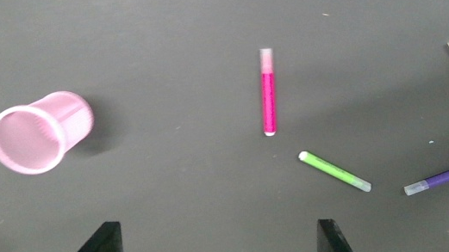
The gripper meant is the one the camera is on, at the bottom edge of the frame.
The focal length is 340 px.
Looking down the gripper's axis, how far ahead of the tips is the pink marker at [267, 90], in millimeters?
Looks like 337 millimeters.
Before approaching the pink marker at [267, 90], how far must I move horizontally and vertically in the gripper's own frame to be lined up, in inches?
Move the gripper 1.8 inches right and 2.8 inches up.
